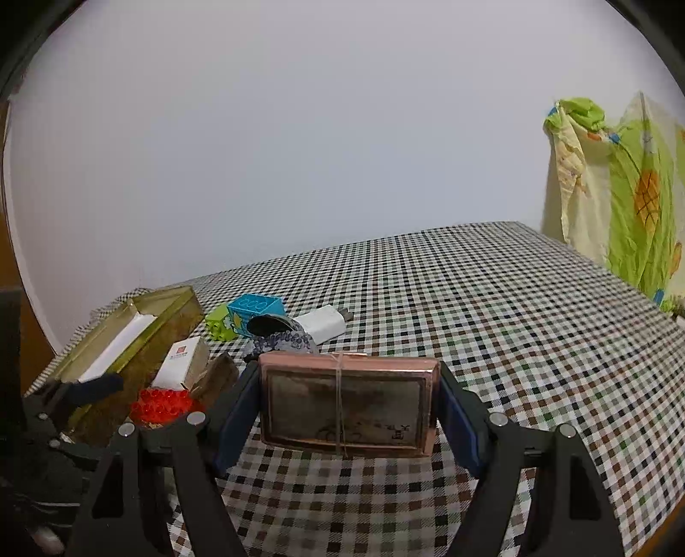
**Question:** Depth estimate for the flat copper-rimmed box located at (347, 405), please.
(A) 0.09 metres
(B) 0.13 metres
(C) 0.07 metres
(D) 0.19 metres
**Answer:** (A) 0.09 metres

**Question:** Camera distance of the checked tablecloth located at (514, 321)?
(A) 0.21 metres
(B) 0.10 metres
**Answer:** (A) 0.21 metres

**Question:** Which is closer: the white charger located at (321, 324), pixel (379, 79)?
(A) the white charger located at (321, 324)
(B) pixel (379, 79)
**Answer:** (A) the white charger located at (321, 324)

**Question:** depth from camera for pixel (205, 422)
(A) 0.14 metres
(B) 0.07 metres
**Answer:** (B) 0.07 metres

**Question:** Between pixel (393, 186) and pixel (241, 317), which is nearer the lens?
(A) pixel (241, 317)
(B) pixel (393, 186)
**Answer:** (A) pixel (241, 317)

**Question:** If you stretched a string from pixel (379, 79) straight to the white charger located at (321, 324), how long would it be?
(A) 1.27 metres
(B) 0.46 metres
(C) 0.27 metres
(D) 0.76 metres
**Answer:** (B) 0.46 metres

**Question:** So how far is the checked tablecloth located at (514, 321) from the flat copper-rimmed box located at (347, 405)?
(A) 0.10 metres
(B) 0.20 metres
(C) 0.05 metres
**Answer:** (B) 0.20 metres

